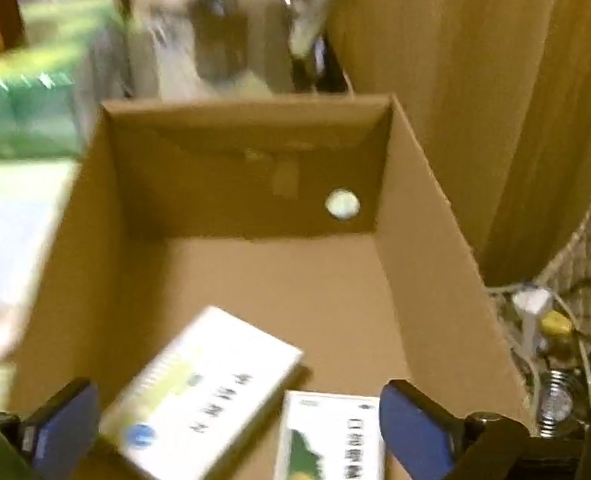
Where in the image can you see a cardboard box? -> (432, 213)
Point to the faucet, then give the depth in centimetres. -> can't see any faucet
Is the spot at pixel (407, 443) in excess of 6 centimetres from the lens? -> yes
